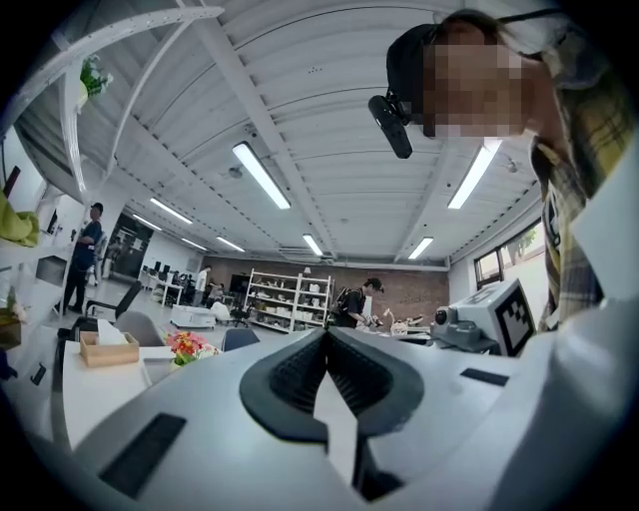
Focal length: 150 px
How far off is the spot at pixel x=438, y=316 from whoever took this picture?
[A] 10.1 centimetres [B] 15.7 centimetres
B
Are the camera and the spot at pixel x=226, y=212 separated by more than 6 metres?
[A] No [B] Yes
A
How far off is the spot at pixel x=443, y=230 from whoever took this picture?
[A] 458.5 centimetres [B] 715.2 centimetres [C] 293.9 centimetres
C
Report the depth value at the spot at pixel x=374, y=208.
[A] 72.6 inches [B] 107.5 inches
B
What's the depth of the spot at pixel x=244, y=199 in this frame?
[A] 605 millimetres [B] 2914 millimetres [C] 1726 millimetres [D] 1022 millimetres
B
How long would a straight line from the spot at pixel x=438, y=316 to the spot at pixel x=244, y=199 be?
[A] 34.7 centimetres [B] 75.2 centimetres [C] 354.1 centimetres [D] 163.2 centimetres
C
